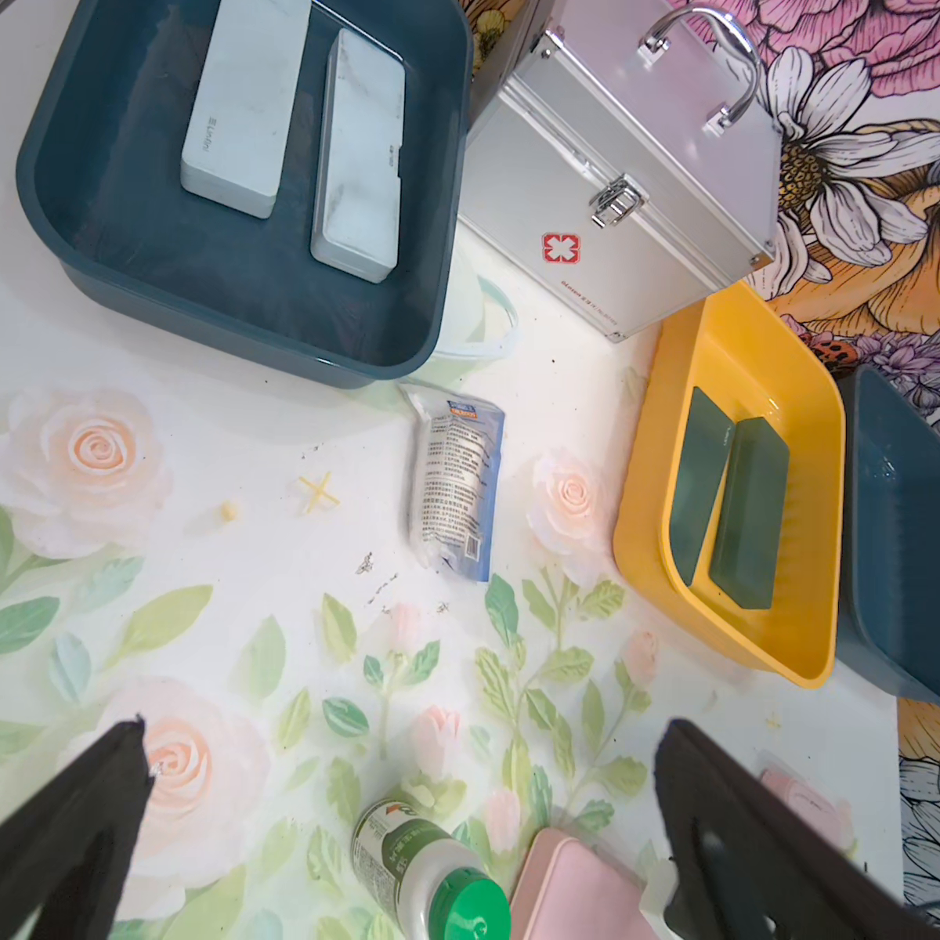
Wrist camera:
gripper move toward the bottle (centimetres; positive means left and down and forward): -0.7, 21.6, 9.0
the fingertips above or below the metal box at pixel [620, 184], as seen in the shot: below
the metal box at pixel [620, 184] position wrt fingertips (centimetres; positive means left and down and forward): -16.4, -7.9, 39.0
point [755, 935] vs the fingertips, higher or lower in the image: lower
